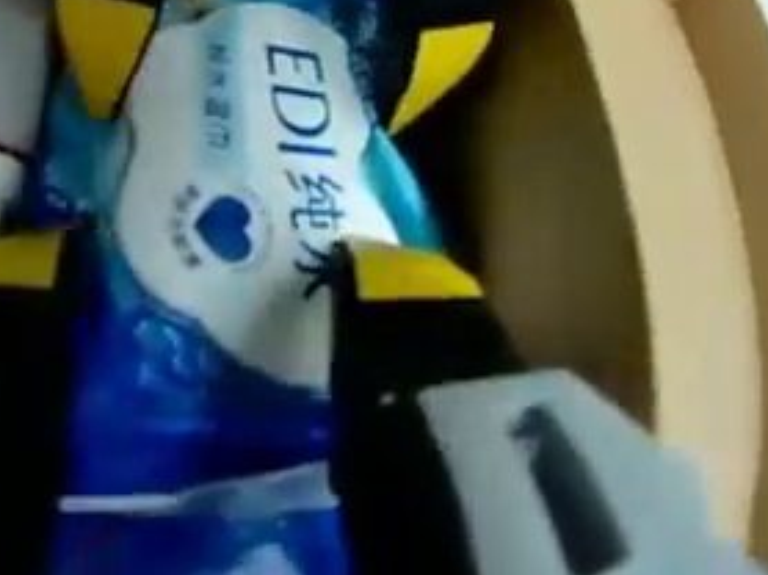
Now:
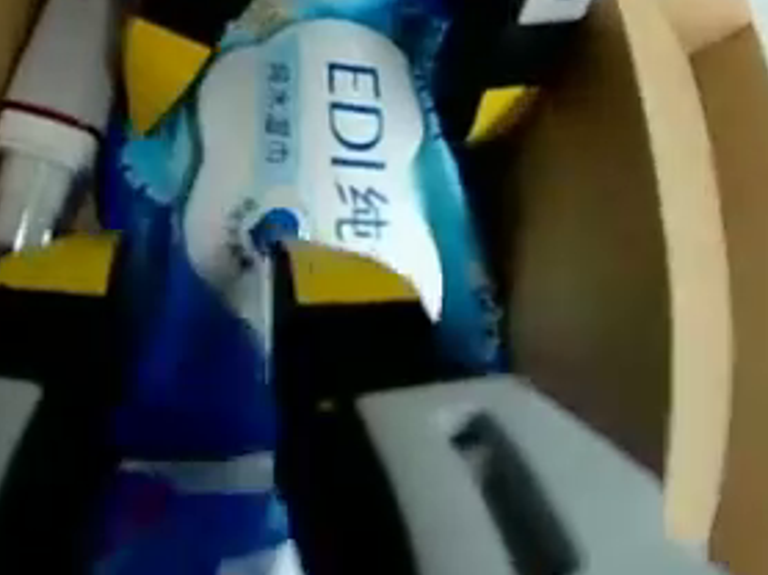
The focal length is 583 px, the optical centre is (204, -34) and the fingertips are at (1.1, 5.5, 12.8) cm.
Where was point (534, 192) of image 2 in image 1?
[497, 162]
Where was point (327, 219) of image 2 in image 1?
[280, 208]
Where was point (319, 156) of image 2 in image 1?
[264, 140]
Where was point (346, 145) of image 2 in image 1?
[293, 130]
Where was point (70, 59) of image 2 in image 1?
out of view
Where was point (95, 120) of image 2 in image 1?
[23, 145]
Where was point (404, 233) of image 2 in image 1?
[363, 224]
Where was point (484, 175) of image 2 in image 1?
[435, 158]
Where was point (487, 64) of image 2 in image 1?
[422, 11]
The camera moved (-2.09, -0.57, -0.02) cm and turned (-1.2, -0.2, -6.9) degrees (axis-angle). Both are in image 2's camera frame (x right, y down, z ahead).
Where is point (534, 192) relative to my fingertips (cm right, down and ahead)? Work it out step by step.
Match in image 1: (497, 162)
Lens distortion: too large to triangulate
Depth ≈ 13.3 cm
Right of the camera ≈ 9.1 cm
Down from the camera ≈ 6.2 cm
Offset = (right, down, depth) - fingertips = (9.1, 6.2, 13.3) - (1.1, 5.5, 12.8) = (8.0, 0.7, 0.5) cm
If I closed now, would that point be between the fingertips? no
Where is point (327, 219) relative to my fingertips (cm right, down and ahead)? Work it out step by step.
Match in image 1: (280, 208)
Lens distortion: too large to triangulate
Depth ≈ 14.0 cm
Right of the camera ≈ 3.2 cm
Down from the camera ≈ 6.6 cm
Offset = (right, down, depth) - fingertips = (3.2, 6.6, 14.0) - (1.1, 5.5, 12.8) = (2.1, 1.1, 1.2) cm
If I closed now, would that point be between the fingertips? maybe
